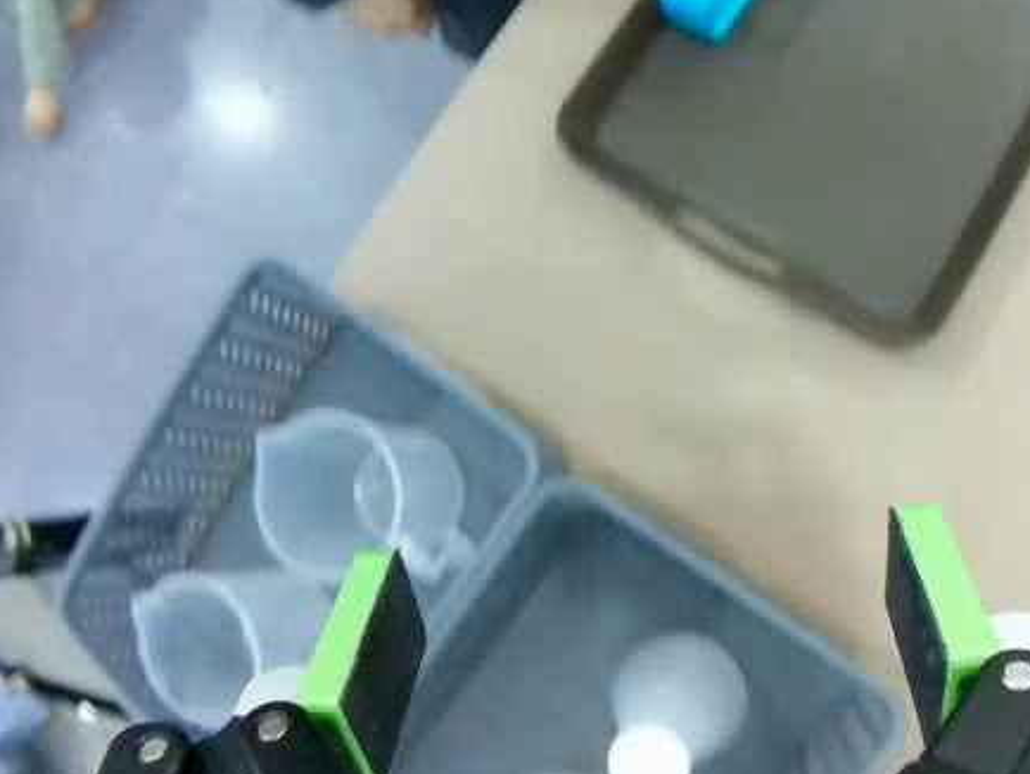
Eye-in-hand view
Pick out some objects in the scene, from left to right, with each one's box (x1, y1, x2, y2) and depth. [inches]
- gray plastic basket: [59, 264, 560, 719]; 21.9 in
- translucent plastic cup: [131, 570, 330, 729]; 20.0 in
- translucent plastic cup: [254, 408, 475, 584]; 21.4 in

